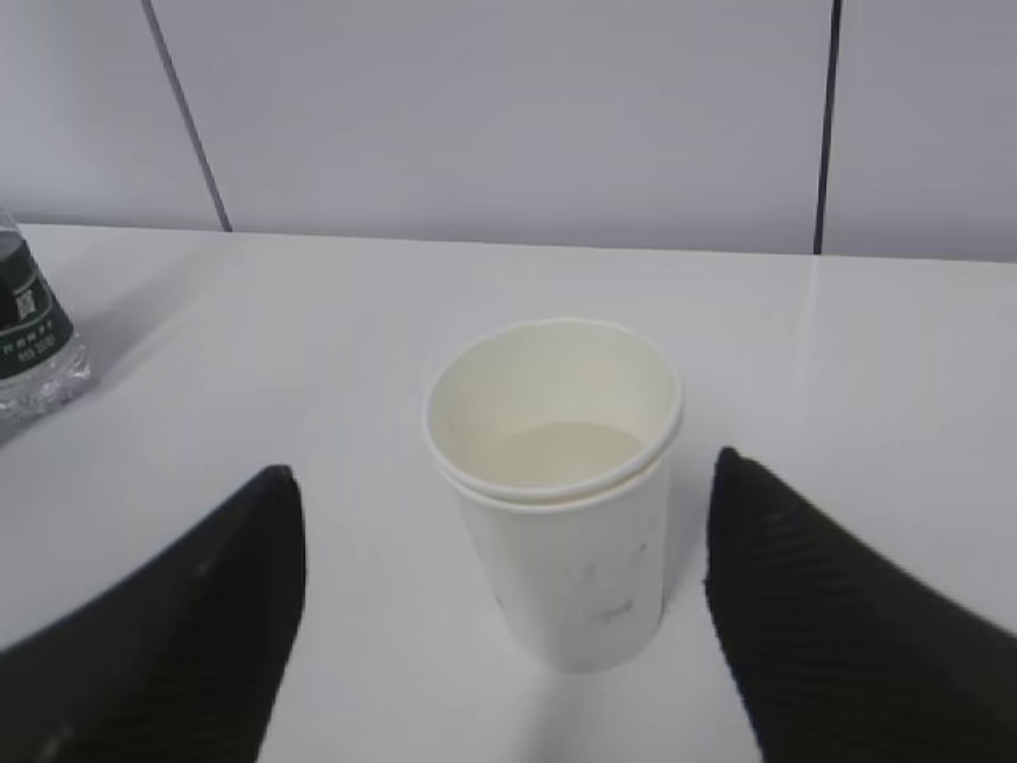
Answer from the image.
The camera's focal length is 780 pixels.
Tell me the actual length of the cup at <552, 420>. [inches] Approx. 4.1 inches
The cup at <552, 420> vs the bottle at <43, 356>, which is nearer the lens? The cup
